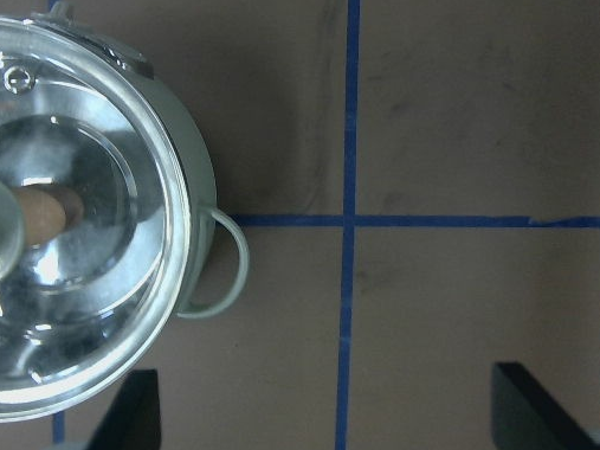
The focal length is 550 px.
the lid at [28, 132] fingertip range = 316 mm
